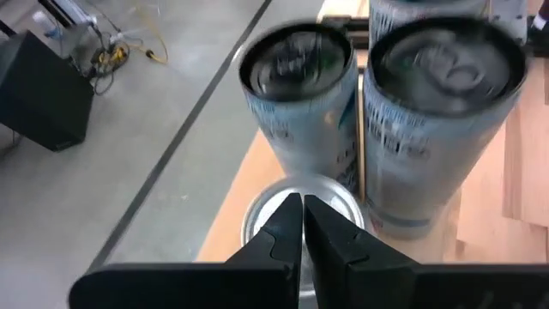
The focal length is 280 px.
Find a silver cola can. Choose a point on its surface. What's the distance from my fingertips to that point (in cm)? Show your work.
Where the fingertips would meet: pixel (302, 205), depth ≈ 11.0 cm
Silver cola can: pixel (298, 72), depth ≈ 12.4 cm
Forward = object depth − fingertip depth = 12.4 − 11.0 = 1.4 cm
Right of the fingertips ≈ -0.1 cm
Down from the fingertips ≈ -5.7 cm
Total distance = √(forward² + right² + down²) = √(1.4² + (-0.1)² + (-5.7)²) = 5.9 cm
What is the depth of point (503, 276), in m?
0.04
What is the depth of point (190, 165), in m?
1.60
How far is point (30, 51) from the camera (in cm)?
176.6
